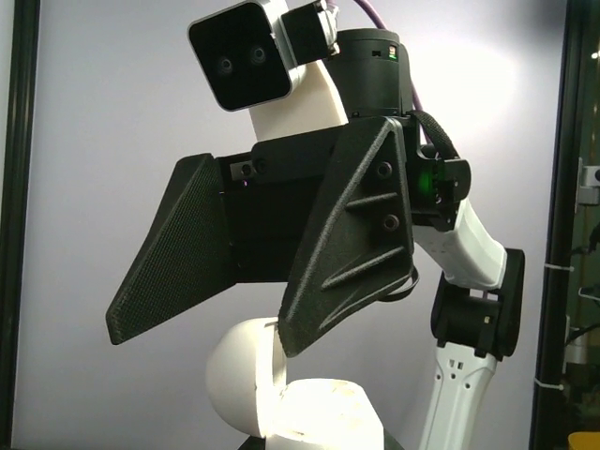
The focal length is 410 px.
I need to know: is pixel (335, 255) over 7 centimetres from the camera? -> Yes.
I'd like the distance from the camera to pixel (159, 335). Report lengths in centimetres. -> The depth is 77.5 centimetres.
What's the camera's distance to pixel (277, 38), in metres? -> About 0.171 metres.
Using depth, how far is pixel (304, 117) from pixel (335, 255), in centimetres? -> 8.7 centimetres
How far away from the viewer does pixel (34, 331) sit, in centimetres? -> 81.1 centimetres from the camera.
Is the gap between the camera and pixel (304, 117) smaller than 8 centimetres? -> No.
